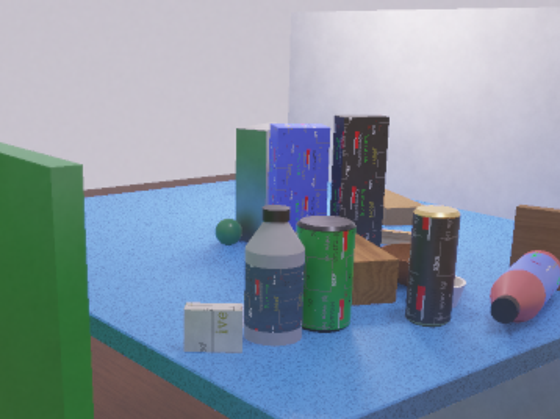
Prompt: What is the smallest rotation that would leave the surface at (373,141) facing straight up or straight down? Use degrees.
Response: 90

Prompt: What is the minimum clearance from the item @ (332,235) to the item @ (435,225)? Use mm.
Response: 68

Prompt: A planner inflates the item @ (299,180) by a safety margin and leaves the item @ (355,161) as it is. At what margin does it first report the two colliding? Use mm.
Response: 8

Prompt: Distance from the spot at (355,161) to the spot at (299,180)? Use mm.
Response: 88

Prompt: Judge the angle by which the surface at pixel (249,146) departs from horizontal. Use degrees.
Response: 90

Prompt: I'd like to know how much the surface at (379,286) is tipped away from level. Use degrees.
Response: 90

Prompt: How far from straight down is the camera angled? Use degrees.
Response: 78

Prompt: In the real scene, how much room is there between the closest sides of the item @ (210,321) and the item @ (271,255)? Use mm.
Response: 15

